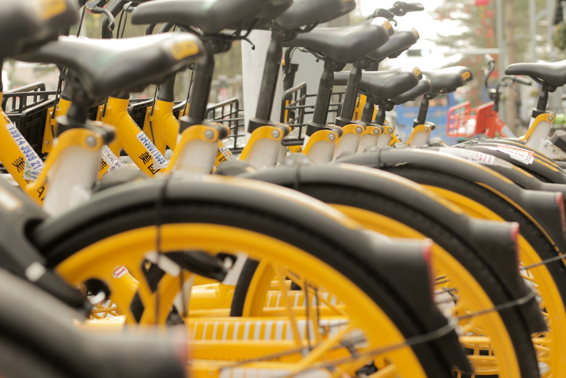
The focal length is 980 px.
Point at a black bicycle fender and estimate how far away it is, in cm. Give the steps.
Position in the image: (262, 202)
Endpoints: (42, 223), (425, 267)
Size in the image = √((425 − 42)² + (267 − 223)²) = 386 px
True size ≈ 55.0 cm
Distance from the camera = focal length × true size ÷ size in the image = 980 × 55.0 ÷ 386 = 139.6 cm
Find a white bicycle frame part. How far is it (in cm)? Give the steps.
Position in the image: (71, 179)
Endpoints: (49, 214), (89, 150)
Size in the image = √((89 − 49)² + (214 − 150)²) = 75 px
True size ≈ 12.4 cm
Distance from the camera = focal length × true size ÷ size in the image = 980 × 12.4 ÷ 75 = 162.0 cm
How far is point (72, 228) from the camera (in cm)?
140.7
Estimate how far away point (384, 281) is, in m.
1.385
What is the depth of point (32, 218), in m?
1.420
